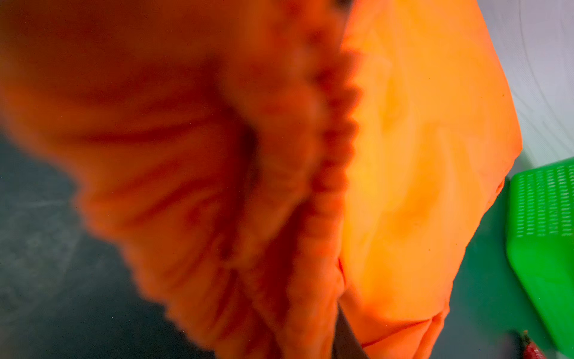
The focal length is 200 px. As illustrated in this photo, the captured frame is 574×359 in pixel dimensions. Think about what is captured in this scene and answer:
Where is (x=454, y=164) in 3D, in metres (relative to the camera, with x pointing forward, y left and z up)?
(0.175, -0.145, 0.011)

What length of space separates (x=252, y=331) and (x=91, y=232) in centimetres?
7.7

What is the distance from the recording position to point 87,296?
8.0 centimetres

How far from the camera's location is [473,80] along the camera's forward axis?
0.198 metres

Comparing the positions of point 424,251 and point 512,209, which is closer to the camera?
point 424,251

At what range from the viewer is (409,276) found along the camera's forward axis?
0.462 ft

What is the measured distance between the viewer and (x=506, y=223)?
0.339 m

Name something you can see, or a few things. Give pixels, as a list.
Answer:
- gathered waistband (280, 186)

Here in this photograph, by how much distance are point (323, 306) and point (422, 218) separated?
117 mm

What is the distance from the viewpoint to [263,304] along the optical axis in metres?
0.075

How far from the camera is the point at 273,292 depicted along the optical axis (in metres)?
0.077

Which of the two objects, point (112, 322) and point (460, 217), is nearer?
point (112, 322)

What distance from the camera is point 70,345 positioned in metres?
0.076

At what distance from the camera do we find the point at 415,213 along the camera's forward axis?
0.148m

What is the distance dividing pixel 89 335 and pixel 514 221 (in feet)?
1.654

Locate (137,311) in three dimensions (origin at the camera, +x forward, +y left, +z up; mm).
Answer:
(88, 66, -54)

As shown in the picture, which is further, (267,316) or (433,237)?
(433,237)

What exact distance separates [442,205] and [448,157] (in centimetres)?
4.1
